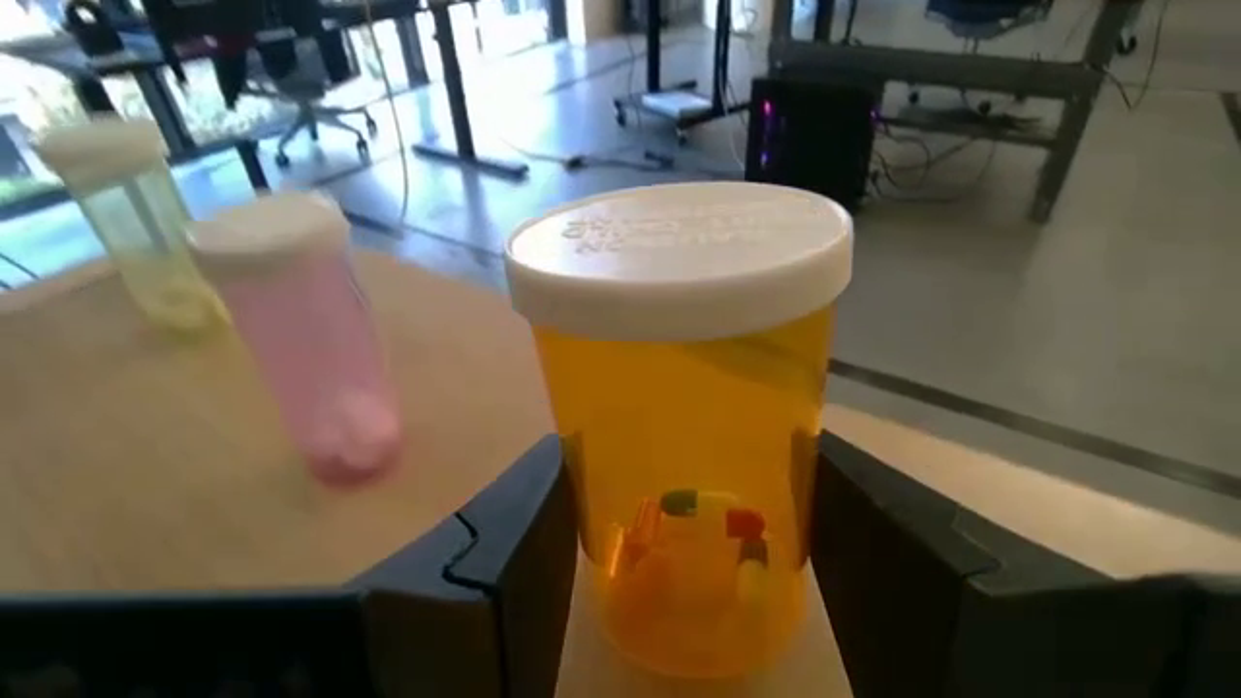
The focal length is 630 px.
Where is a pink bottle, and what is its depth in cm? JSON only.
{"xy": [311, 349], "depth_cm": 12.3}
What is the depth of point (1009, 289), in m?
2.045
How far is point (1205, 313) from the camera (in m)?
1.904
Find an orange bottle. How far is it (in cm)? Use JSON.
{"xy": [679, 417], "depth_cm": 7.9}
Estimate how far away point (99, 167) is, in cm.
16.2
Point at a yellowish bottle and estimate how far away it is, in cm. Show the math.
Pixel: (140, 223)
Edges: (105, 246), (181, 196)
Apparent span = sqrt((181 - 105)^2 + (246 - 196)^2) = 91 px
Physical span ≈ 2.4 cm
Distance = focal length * physical span / apparent span = 630 * 2.4 / 91 = 16.6 cm
